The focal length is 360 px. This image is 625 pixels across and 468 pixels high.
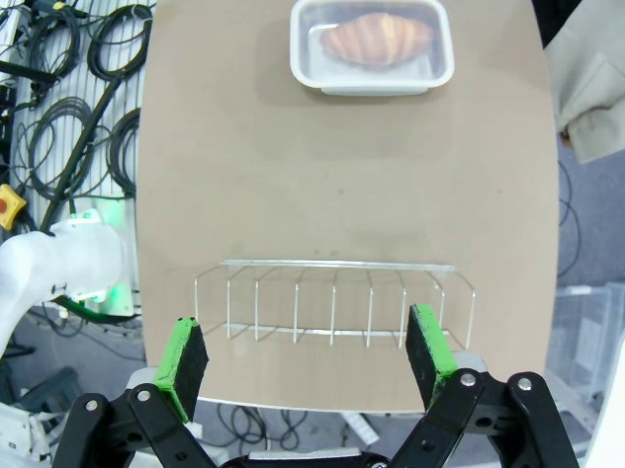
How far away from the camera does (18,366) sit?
1598 millimetres

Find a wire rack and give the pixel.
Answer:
(333, 298)

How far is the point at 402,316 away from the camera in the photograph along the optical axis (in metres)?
0.445

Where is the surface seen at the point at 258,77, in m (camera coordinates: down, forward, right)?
(-0.213, 0.455, -0.073)

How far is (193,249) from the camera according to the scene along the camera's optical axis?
47.6 cm

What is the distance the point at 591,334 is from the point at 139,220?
5.505ft

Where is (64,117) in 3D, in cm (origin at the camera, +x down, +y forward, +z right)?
(-26.7, 65.3, -56.3)

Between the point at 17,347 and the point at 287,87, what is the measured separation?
226.2 cm

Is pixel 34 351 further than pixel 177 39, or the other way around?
pixel 34 351

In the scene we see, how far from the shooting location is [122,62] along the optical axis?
2.011 feet

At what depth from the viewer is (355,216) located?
44.8cm

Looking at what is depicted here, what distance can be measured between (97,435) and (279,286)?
0.391 m

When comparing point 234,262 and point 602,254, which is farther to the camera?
point 602,254

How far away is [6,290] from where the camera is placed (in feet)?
1.195

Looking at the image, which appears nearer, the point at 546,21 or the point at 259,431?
the point at 546,21

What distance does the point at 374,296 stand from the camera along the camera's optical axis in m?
0.450

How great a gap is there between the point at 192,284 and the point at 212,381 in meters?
0.146

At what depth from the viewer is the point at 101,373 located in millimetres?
1509
